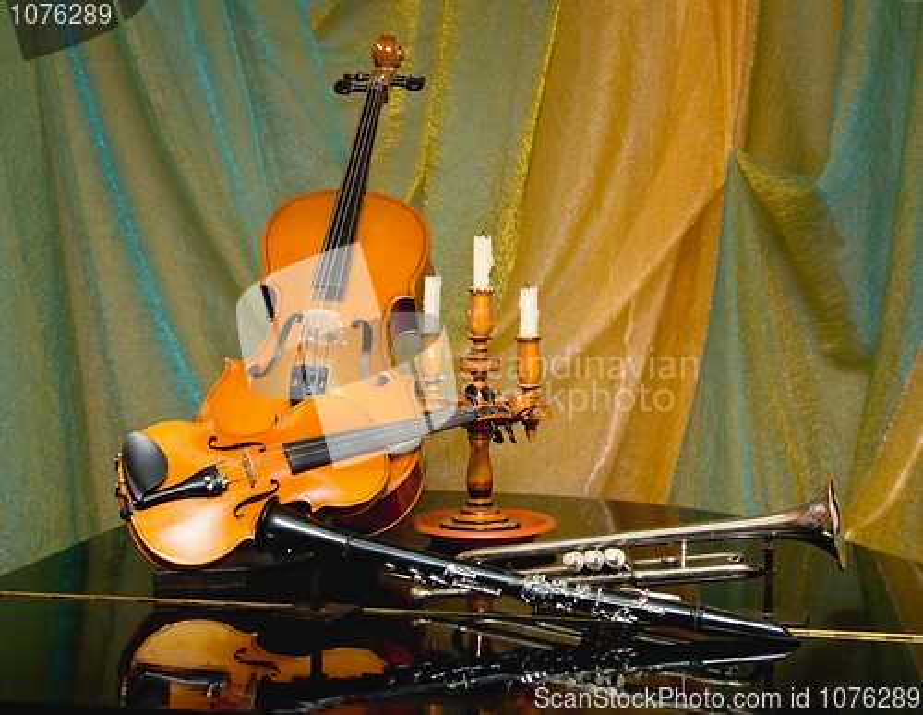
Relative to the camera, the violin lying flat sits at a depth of 1.91 m.
